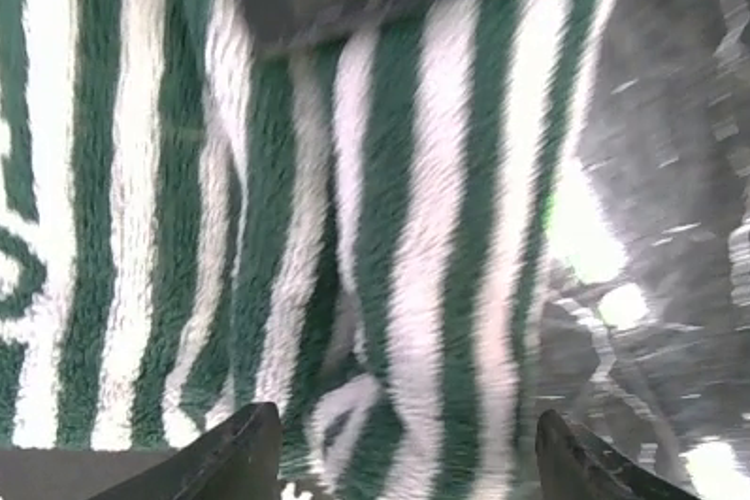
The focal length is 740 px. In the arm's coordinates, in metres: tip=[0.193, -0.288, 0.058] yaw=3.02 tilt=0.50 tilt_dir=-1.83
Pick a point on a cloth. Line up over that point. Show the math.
Cloth: at (102, 227)
Going straight down, the gripper lands at: (396, 342)
Gap right in the image ≈ -0.063 m
Gap up in the image ≈ 0.038 m
Image right, in the arm's axes = (cos(yaw), sin(yaw)) = (cos(3.02), sin(3.02)) = (-0.993, 0.121)
Image up, in the arm's axes = (-sin(yaw), cos(yaw)) = (-0.121, -0.993)
Move = gap right * image right + gap up * image up = -0.063 * (-0.993, 0.121) + 0.038 * (-0.121, -0.993) = (0.058, -0.045) m
New position = tip + move = (0.193, -0.288) + (0.058, -0.045) = (0.251, -0.333) m
Distance to move = sqrt(0.058^2 + (-0.045)^2) = 0.073 m
Already lined up (within 0.02 m)? 0.073 >= 0.02, so no
